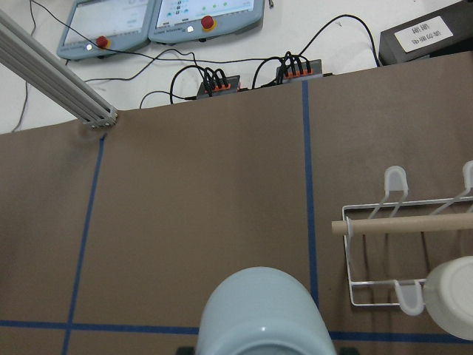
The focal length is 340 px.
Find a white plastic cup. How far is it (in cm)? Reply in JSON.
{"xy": [260, 312], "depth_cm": 14.8}
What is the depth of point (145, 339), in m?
0.474
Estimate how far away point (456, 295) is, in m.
0.271
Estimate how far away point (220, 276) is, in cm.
47.9
